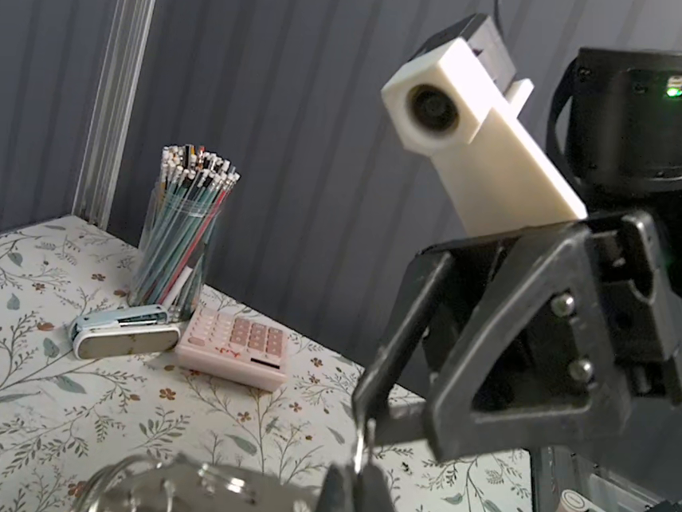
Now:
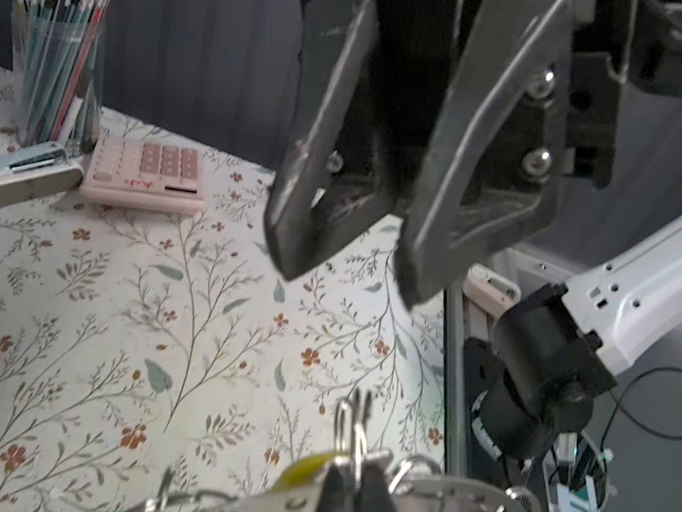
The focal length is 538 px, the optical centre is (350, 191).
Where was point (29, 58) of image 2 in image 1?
[157, 229]
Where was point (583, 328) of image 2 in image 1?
out of view
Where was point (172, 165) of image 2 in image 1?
[259, 340]
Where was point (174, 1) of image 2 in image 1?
[281, 197]
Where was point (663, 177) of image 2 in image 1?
out of view
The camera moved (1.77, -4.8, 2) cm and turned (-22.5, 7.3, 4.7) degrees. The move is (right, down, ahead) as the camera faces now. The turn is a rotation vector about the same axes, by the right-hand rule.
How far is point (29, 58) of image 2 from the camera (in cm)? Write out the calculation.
Match in image 1: (157, 229)
Lens distortion: small, but non-square pixels can throw off triangulation
Depth: about 54.0 cm
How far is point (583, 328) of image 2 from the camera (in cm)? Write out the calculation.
Match in image 1: out of view, so can't triangulate
Depth: about 40.3 cm
